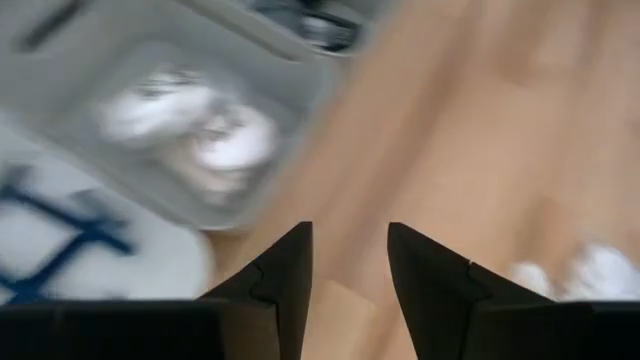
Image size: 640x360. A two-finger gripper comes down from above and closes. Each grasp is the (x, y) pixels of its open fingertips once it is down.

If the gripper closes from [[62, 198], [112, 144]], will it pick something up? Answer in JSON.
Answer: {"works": false, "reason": "blocked"}

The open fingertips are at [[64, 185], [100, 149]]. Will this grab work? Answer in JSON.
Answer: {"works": true}

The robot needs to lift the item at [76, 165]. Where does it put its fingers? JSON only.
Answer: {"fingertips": [[69, 183], [98, 152]]}

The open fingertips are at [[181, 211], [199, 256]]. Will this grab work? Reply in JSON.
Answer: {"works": false, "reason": "too_narrow"}

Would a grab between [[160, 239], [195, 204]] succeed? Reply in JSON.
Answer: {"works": true}

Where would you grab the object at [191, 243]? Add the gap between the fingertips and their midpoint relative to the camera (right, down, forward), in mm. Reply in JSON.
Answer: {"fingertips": [[160, 242], [201, 206]], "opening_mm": 31, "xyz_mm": [-87, 25, 199]}

